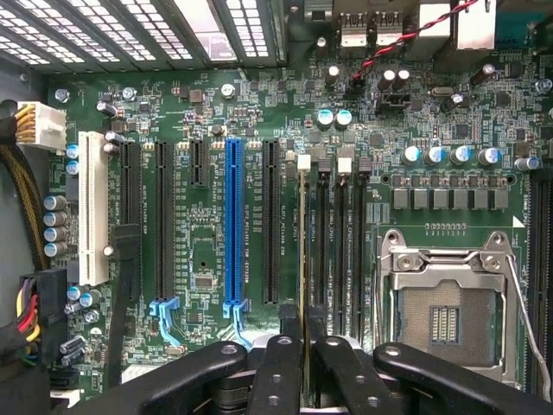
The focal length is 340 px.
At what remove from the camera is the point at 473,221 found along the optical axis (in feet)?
0.61

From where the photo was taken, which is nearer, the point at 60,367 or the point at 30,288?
the point at 30,288

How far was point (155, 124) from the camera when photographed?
19.9 centimetres

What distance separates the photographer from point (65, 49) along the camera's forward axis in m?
0.17

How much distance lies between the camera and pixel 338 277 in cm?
18.8

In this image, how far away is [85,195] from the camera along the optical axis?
0.615ft

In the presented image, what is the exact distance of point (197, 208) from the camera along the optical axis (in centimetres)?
19.8

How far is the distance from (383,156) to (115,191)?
157 mm

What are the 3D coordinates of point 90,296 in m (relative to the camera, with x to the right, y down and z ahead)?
(-0.107, 0.049, 0.196)

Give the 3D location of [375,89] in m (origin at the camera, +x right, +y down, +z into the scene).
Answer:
(0.055, -0.068, 0.187)

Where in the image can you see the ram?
(303, 251)

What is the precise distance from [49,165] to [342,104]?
0.18 meters

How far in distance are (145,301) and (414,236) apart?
0.16 m

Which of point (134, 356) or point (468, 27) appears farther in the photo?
point (134, 356)

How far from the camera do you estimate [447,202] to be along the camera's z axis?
0.596 ft

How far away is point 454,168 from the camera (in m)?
0.18

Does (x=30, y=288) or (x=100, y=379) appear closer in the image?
(x=30, y=288)

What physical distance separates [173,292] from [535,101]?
22.7cm
